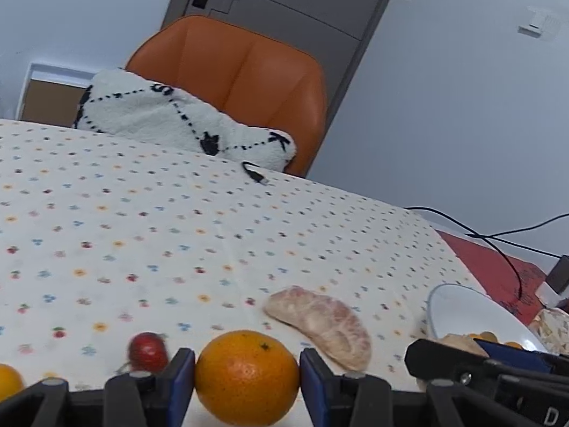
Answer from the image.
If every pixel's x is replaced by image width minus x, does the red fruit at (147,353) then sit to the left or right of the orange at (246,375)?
right
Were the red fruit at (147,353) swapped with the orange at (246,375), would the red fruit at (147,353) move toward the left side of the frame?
no
